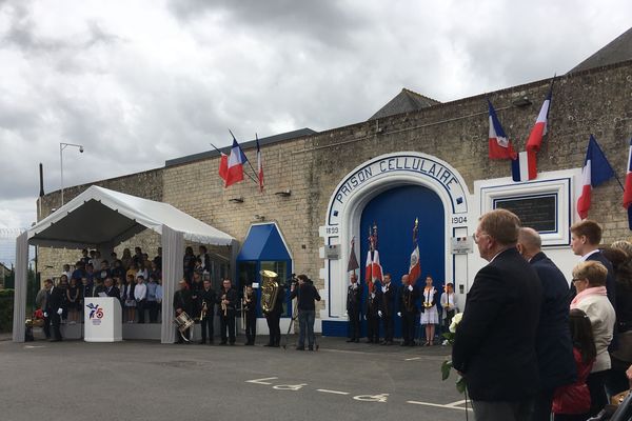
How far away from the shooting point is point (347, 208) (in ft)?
57.7

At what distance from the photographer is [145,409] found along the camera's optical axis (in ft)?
25.2

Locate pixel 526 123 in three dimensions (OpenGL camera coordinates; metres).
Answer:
(4.60, 1.90, -14.30)

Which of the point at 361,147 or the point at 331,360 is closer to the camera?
the point at 331,360

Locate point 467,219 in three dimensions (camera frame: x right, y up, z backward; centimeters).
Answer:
(350, -21, -1512)

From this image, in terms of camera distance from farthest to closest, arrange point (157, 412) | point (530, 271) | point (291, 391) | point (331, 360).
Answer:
point (331, 360), point (291, 391), point (157, 412), point (530, 271)

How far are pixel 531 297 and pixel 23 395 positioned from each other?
7660mm

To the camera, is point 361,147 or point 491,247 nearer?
point 491,247

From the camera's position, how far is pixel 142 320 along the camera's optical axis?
18500 mm

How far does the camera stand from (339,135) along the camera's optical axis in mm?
17938

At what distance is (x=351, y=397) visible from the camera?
8.48 m

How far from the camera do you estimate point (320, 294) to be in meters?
17.9

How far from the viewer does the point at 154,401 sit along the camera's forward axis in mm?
8203

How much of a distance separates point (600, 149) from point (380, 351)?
6.19 meters

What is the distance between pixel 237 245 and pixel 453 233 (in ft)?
24.5

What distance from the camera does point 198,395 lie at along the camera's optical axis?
8617mm

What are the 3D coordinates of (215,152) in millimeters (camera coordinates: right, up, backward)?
(-3912, 2273, -25406)

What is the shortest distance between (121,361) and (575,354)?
32.9ft

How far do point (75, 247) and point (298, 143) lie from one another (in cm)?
860

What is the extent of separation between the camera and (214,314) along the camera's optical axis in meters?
17.6

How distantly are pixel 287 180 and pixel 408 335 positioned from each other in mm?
6189

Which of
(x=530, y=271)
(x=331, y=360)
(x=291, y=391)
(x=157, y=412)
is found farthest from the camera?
(x=331, y=360)

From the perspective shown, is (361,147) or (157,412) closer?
(157,412)
